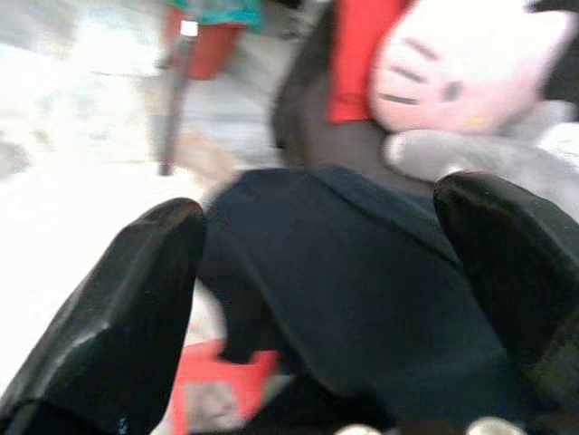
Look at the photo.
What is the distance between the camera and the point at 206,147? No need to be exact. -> 923 millimeters
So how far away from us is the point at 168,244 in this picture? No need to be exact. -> 72 millimeters
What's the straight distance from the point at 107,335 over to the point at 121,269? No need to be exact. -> 12 millimeters
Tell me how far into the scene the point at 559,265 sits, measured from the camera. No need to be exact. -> 63 millimeters
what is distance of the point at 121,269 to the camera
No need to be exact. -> 64 millimeters
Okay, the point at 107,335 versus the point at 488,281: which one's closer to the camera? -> the point at 107,335
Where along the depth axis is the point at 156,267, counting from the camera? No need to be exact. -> 67 millimeters
